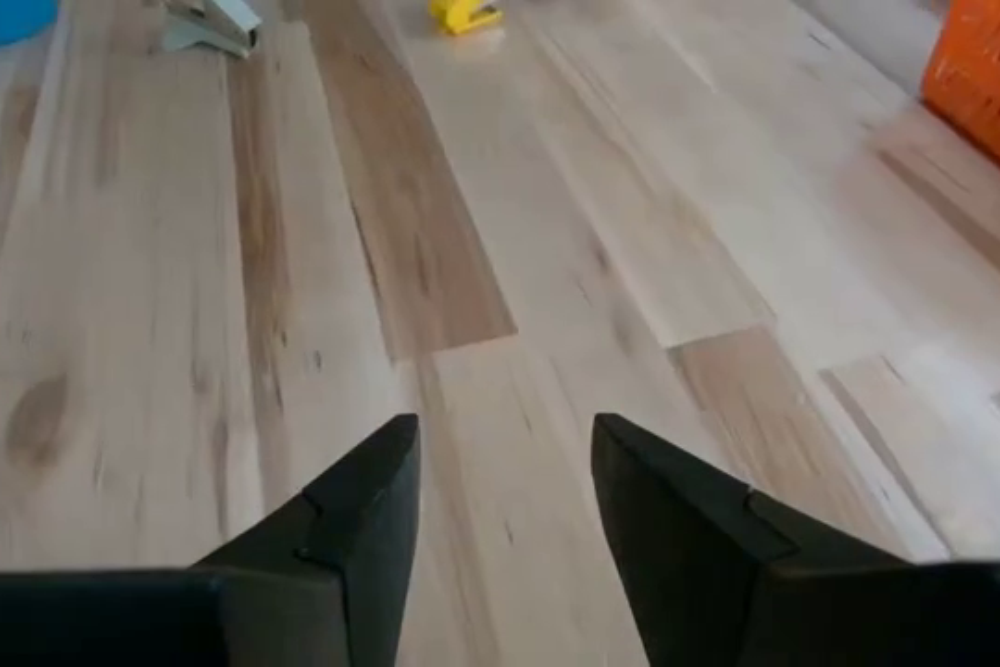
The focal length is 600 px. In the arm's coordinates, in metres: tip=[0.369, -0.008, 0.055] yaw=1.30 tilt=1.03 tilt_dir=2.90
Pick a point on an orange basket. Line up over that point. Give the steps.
Orange basket: at (984, 65)
Where the gripper would land: (511, 556)
Gap right in the picture ~ 0.205 m
Gap up in the picture ~ 0.190 m
Picture right, in the arm's axes = (cos(yaw), sin(yaw)) = (cos(1.30), sin(1.30)) = (0.267, 0.964)
Picture up, in the arm's axes = (-sin(yaw), cos(yaw)) = (-0.964, 0.267)
Move = gap right * picture right + gap up * picture up = 0.205 * (0.267, 0.964) + 0.190 * (-0.964, 0.267) = (-0.128, 0.248) m
Goal = tip + move = (0.369, -0.008) + (-0.128, 0.248) = (0.241, 0.240) m
Length of the move = sqrt((-0.128)**2 + 0.248**2) = 0.279 m
Lined up already (within 0.02 m)? 0.279 >= 0.02, so no
